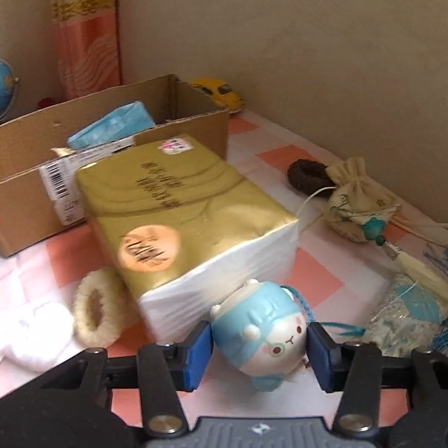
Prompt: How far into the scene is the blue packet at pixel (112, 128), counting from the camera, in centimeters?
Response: 26.0 centimeters

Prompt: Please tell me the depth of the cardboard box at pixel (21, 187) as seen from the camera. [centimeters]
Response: 18.4 centimeters

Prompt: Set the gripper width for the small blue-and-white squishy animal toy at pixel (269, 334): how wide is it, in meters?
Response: 0.046 meters

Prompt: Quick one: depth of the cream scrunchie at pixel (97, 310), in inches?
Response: 6.9 inches

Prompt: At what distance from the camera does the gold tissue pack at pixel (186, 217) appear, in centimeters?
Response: 16.5 centimeters

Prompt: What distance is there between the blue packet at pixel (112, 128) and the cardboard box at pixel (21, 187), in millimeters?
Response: 108 millimeters

